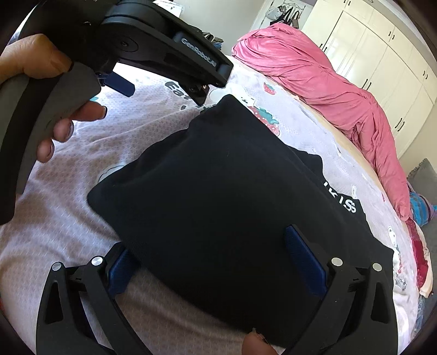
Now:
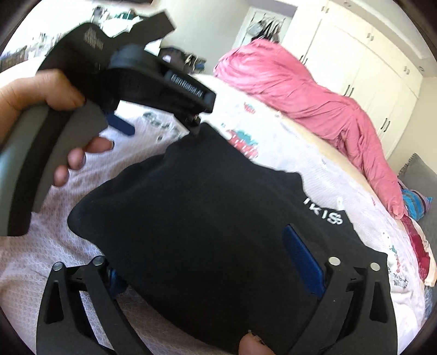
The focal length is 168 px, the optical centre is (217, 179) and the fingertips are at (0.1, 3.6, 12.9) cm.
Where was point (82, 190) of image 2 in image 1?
[100, 154]
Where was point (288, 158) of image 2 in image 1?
[307, 141]
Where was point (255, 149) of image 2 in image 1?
[276, 128]
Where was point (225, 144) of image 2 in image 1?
[253, 118]
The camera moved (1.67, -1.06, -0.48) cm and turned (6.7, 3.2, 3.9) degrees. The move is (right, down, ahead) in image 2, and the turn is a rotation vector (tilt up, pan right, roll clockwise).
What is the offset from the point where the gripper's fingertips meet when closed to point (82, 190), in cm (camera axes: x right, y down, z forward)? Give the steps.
In image 1: (100, 154)
Lens distortion: too large to triangulate
Estimated depth: about 11.3 cm
Right of the camera: about -11.9 cm
Down from the camera: about 1.0 cm
Offset = (right, down, depth) - fingertips = (-11.9, 1.0, 11.3) - (0.1, 3.6, 12.9) = (-12.0, -2.6, -1.6) cm
Would the fingertips close on that exact spot? no
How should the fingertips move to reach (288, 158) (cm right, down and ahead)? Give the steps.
In image 1: (307, 141)
Lens distortion: too large to triangulate
Estimated depth: about 33.4 cm
Right of the camera: about 15.2 cm
Down from the camera: about -4.5 cm
Offset = (right, down, depth) - fingertips = (15.2, -4.5, 33.4) - (0.1, 3.6, 12.9) = (15.1, -8.1, 20.5) cm
Would the fingertips close on that exact spot? no
